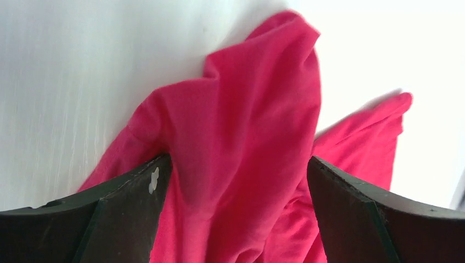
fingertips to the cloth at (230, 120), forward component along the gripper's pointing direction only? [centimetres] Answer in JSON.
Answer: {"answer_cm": 1.7}
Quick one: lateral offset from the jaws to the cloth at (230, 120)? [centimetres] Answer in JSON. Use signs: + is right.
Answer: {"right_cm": -0.4}
